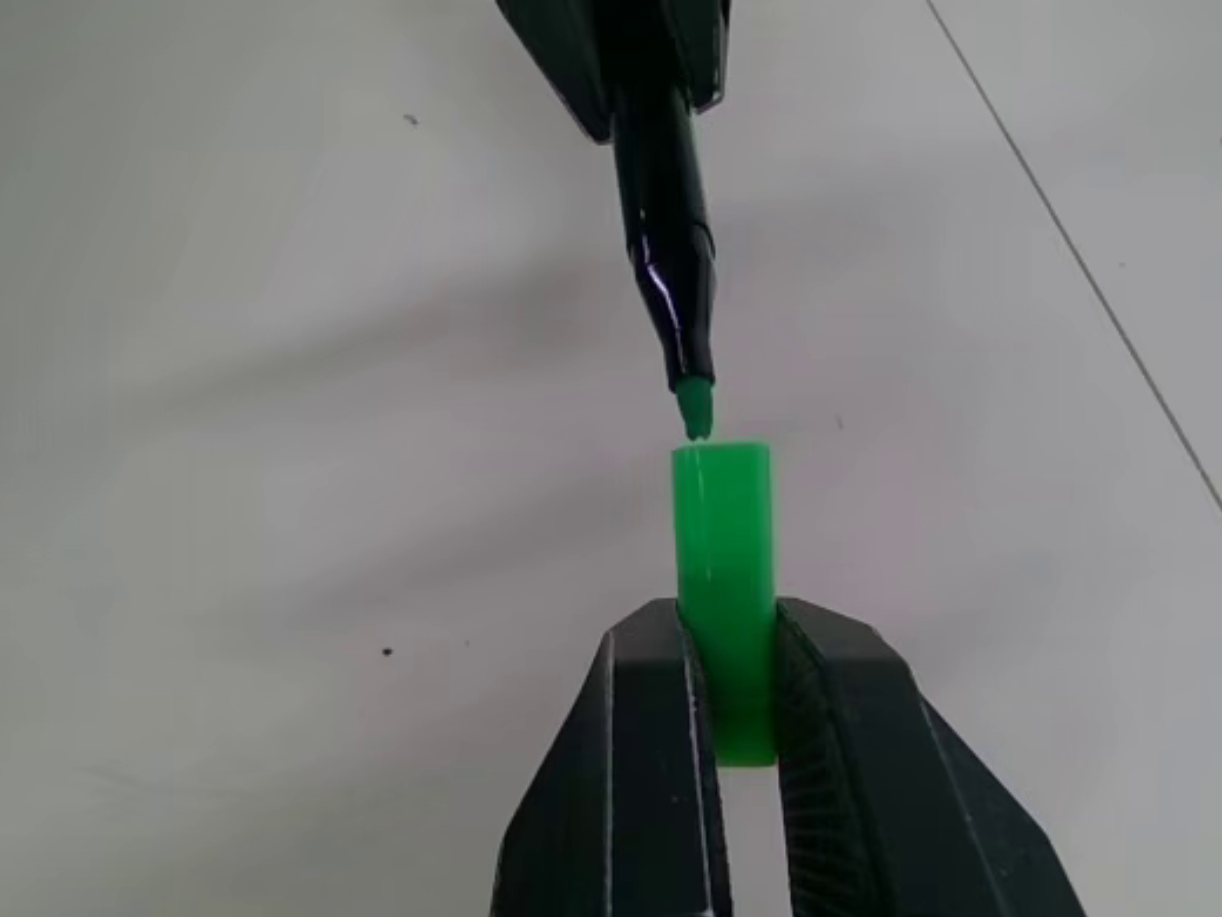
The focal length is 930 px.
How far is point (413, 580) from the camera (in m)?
0.188
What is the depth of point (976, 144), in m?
0.284
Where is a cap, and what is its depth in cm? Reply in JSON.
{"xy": [728, 564], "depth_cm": 9.5}
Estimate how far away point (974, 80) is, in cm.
29.4
